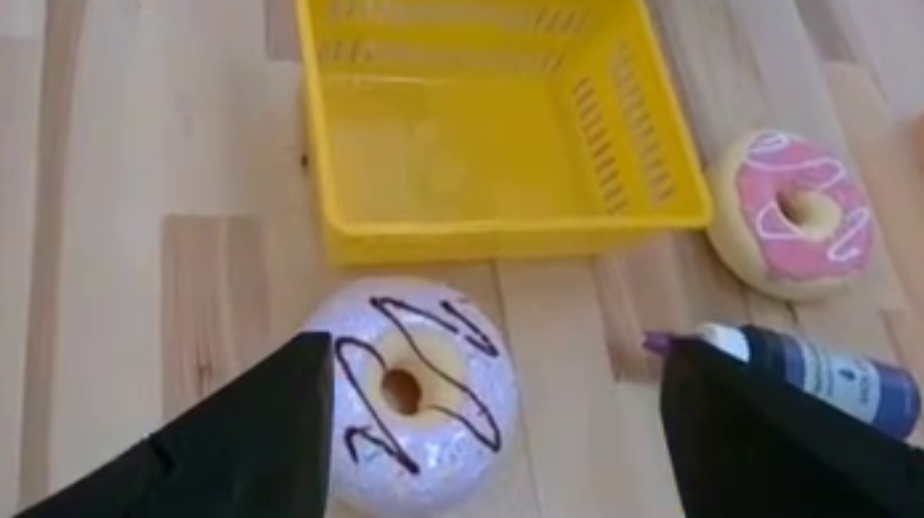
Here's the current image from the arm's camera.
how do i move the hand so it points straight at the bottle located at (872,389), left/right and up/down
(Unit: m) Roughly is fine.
0.17 meters to the right, then 0.13 meters down
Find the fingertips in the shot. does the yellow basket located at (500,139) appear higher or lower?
higher
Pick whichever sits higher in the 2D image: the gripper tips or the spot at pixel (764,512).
the gripper tips
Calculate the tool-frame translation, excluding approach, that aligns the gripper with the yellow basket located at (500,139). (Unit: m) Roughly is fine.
0.03 meters to the right, then 0.05 meters down
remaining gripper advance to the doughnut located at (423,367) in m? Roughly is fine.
0.17 meters
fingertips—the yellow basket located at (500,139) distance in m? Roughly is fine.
0.29 meters
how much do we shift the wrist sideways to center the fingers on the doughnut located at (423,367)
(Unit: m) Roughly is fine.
0.01 meters to the left
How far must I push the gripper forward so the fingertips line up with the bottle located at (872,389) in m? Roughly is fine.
0.21 meters
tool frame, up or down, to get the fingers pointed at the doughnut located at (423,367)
down
